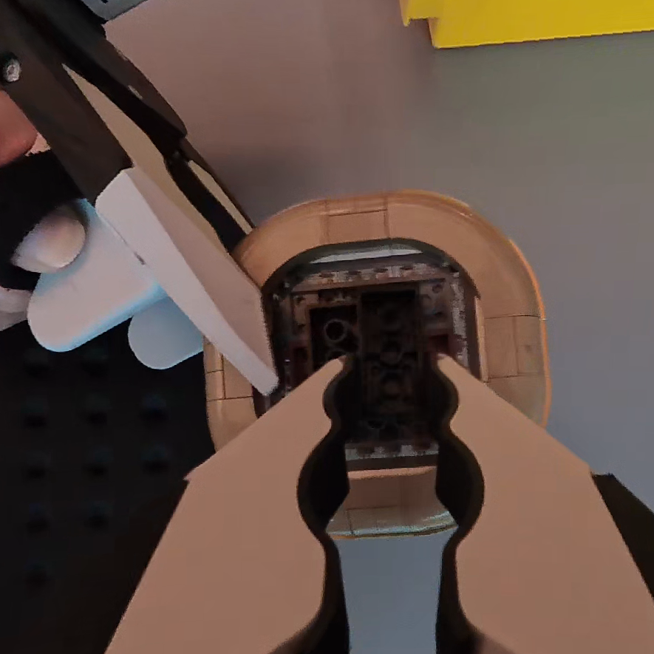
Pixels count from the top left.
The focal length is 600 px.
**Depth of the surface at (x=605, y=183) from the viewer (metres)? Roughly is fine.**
about 0.30 metres

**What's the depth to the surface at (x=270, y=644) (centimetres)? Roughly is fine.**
about 7 centimetres

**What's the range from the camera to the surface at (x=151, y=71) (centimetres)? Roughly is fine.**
about 32 centimetres

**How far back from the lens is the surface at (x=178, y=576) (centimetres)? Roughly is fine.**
about 8 centimetres

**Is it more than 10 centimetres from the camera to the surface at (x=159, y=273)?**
yes

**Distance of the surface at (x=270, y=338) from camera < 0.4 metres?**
yes

